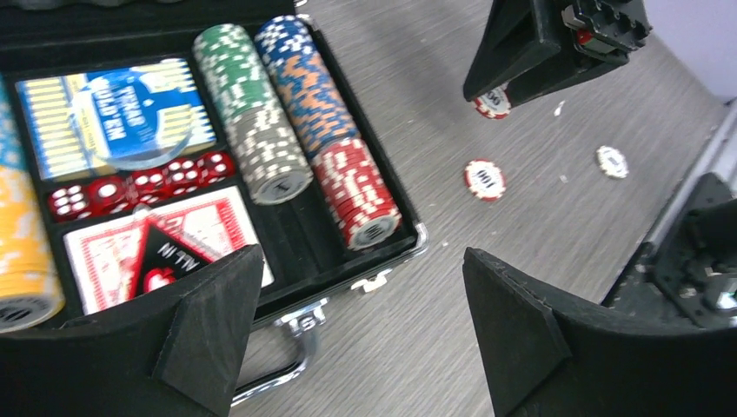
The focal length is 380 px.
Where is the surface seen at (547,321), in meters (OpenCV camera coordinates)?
(0.038, 0.024, 0.079)

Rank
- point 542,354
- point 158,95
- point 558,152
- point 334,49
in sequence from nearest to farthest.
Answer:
point 542,354
point 158,95
point 334,49
point 558,152

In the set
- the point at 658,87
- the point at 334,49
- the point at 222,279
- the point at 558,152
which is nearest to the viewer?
the point at 222,279

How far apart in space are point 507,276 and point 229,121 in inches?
7.72

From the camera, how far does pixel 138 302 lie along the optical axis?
88 millimetres

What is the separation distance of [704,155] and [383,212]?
0.472 meters

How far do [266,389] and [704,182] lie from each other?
508mm

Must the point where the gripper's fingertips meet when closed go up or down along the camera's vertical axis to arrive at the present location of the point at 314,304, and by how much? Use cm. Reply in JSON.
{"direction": "down", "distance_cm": 3.6}

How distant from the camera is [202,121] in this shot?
0.240 meters

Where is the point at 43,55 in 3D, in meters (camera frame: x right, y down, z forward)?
(-0.188, -0.089, 0.215)

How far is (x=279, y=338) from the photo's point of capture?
0.234 metres

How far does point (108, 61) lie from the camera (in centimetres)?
23.6

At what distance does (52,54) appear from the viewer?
21.8 cm

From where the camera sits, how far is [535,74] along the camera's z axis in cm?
28.3

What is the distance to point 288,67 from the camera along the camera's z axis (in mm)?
257

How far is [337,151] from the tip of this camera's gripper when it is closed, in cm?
10.9

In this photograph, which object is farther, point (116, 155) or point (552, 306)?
point (116, 155)

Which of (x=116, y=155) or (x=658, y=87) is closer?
(x=116, y=155)

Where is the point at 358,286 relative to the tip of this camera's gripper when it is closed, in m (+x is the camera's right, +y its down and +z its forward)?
(-0.003, 0.028, 0.077)

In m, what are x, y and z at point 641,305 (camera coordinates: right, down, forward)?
(0.248, 0.087, 0.337)

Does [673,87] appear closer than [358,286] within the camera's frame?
No

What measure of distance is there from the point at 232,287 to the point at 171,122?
0.514 ft

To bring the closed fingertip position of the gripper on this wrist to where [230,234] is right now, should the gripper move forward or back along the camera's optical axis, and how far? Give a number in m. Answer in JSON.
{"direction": "forward", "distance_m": 0.072}

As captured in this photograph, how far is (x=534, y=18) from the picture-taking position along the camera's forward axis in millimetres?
216

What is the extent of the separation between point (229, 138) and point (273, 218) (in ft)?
0.190

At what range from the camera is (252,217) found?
0.230 m

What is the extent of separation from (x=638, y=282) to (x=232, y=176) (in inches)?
14.40
